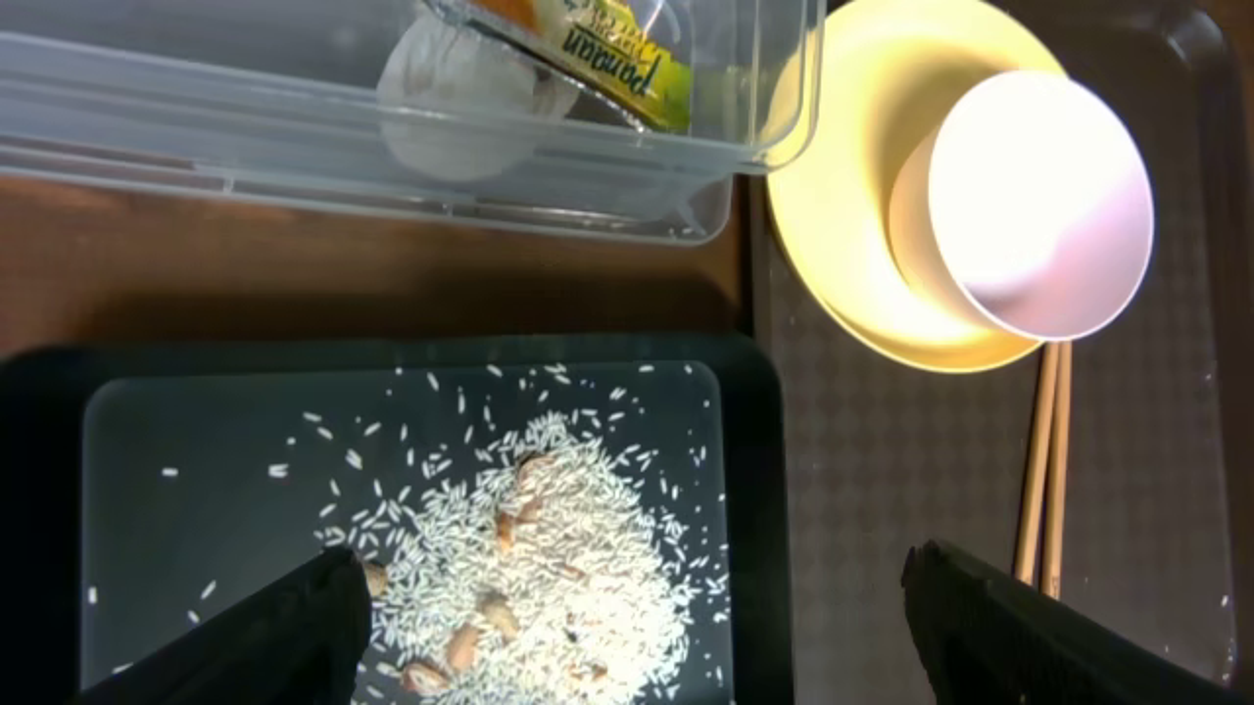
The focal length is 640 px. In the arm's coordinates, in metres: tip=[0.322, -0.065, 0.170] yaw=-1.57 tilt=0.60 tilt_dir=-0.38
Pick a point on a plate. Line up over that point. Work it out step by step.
Plate: pixel (912, 49)
Spot straight below the gripper: (524, 472)
Offset right in the picture ≈ 0.184 m
Offset up in the picture ≈ 0.206 m
Picture right, in the arm's axes = (cos(yaw), sin(yaw)) = (cos(-1.57), sin(-1.57)) = (0.001, -1.000)
Picture up, in the arm's axes = (-sin(yaw), cos(yaw)) = (1.000, 0.001)
Move = offset right * picture right + offset up * picture up = 0.184 * (0.001, -1.000) + 0.206 * (1.000, 0.001) = (0.206, -0.184) m
Target = tip + move = (0.322, -0.065) + (0.206, -0.184) = (0.528, -0.249) m
Distance to move = sqrt(0.206^2 + (-0.184)^2) = 0.276 m
Lined up to begin with (within 0.02 m)? 0.276 >= 0.02, so no
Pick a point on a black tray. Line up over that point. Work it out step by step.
Black tray: pixel (192, 410)
Spot straight below the gripper: (524, 472)
Offset right in the picture ≈ -0.125 m
Offset up in the picture ≈ 0.024 m
Picture right, in the arm's axes = (cos(yaw), sin(yaw)) = (cos(-1.57), sin(-1.57)) = (0.001, -1.000)
Picture up, in the arm's axes = (-sin(yaw), cos(yaw)) = (1.000, 0.001)
Move = offset right * picture right + offset up * picture up = -0.125 * (0.001, -1.000) + 0.024 * (1.000, 0.001) = (0.024, 0.125) m
Target = tip + move = (0.322, -0.065) + (0.024, 0.125) = (0.346, 0.060) m
Distance to move = sqrt(0.024^2 + 0.125^2) = 0.127 m
Lined up to begin with (within 0.02 m)? 0.127 >= 0.02, so no
